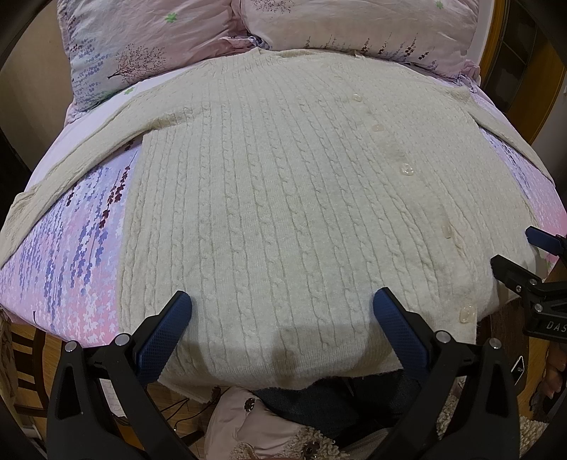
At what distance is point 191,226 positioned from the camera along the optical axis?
0.413 ft

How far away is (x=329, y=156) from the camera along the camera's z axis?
0.15 meters

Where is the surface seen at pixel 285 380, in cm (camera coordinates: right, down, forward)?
(0.1, 7.7, 9.3)

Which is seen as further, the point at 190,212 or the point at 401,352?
the point at 190,212

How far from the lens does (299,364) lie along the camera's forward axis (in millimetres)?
93

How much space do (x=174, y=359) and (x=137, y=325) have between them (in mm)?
30

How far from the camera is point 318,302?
104 millimetres

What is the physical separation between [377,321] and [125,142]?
0.27 meters

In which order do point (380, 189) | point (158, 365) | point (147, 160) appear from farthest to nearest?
point (147, 160) > point (380, 189) > point (158, 365)

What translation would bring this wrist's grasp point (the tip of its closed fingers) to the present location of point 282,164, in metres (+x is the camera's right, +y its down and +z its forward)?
(0.000, -0.080, 0.017)

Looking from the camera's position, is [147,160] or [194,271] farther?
[147,160]

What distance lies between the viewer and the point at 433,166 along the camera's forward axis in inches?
5.98

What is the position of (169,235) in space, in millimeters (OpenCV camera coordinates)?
(-70, 3, 123)

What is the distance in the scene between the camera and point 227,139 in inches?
6.46

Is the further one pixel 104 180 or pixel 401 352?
pixel 104 180

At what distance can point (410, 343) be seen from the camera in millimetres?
65

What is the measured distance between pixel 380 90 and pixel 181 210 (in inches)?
10.82

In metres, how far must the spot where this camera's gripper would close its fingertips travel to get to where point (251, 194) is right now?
0.06

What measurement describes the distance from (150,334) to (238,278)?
55mm

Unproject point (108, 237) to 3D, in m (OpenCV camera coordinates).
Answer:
(-0.136, 0.006, 0.131)

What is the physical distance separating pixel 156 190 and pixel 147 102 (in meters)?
0.20

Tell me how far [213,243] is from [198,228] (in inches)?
0.59

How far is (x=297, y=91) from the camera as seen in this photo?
0.20 meters

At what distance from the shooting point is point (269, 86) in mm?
214

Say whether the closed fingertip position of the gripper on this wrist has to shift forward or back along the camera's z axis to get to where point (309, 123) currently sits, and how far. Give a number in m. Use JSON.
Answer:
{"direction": "forward", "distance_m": 0.040}

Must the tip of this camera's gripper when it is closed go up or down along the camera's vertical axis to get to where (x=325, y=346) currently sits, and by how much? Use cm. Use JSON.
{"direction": "down", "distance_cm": 2.2}

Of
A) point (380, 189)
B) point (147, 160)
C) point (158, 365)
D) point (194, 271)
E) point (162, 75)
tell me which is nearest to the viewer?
point (158, 365)
